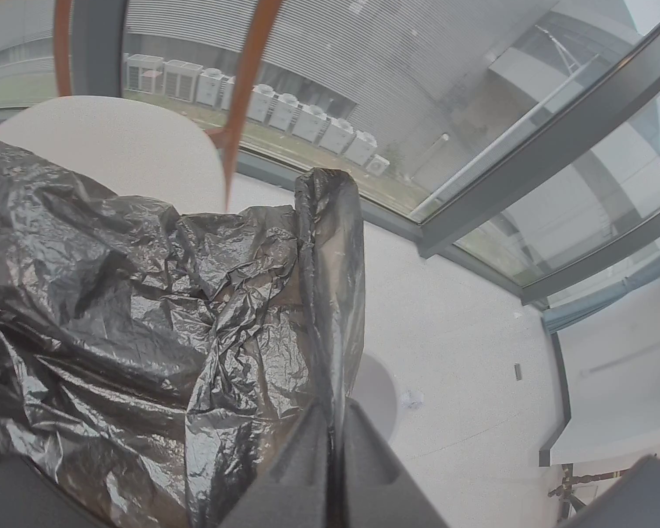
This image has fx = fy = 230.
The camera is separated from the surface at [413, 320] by 34.3 inches.
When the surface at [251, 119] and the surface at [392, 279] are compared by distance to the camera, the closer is the surface at [251, 119].
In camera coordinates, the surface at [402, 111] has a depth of 26.3 inches.
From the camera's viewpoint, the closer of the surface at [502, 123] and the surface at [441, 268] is the surface at [502, 123].
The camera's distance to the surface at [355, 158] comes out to 33.2 inches.
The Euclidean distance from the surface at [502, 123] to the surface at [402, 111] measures 15.2 inches.
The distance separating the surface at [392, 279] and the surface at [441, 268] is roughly 16.9 inches.
